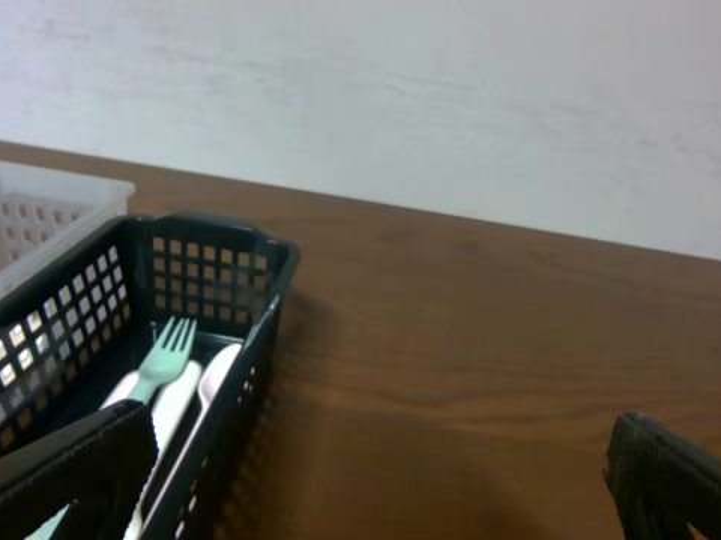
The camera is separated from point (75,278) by 29 cm.
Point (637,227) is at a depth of 60 cm.
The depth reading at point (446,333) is 41 cm.
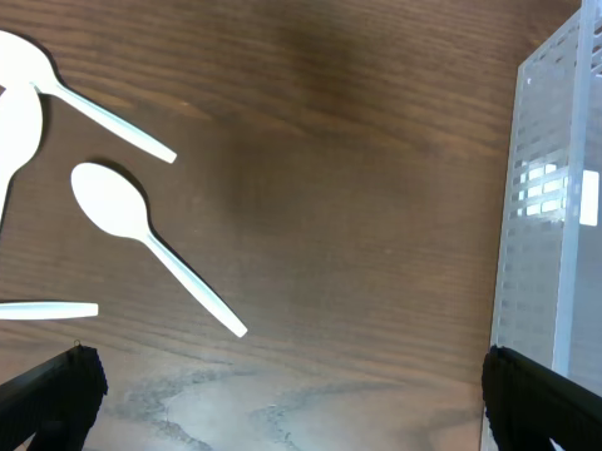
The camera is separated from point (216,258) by 30 cm.
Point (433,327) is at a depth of 31 cm.
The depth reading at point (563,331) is 23 cm.
